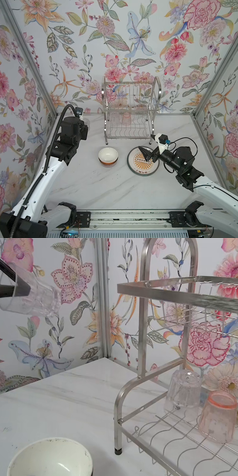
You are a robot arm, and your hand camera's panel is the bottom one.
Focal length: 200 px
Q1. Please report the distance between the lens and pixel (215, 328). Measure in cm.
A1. Pixel (215, 328) lies at roughly 56.1 cm from the camera.

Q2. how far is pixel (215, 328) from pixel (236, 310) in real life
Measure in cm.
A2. The distance of pixel (236, 310) from pixel (215, 328) is about 40.9 cm.

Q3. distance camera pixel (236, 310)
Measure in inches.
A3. From the lens, pixel (236, 310) is about 7.4 in away.

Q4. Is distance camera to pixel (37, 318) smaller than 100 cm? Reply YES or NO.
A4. YES

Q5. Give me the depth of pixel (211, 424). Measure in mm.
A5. The range from the camera to pixel (211, 424) is 383 mm.

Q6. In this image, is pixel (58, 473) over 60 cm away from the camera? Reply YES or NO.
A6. NO

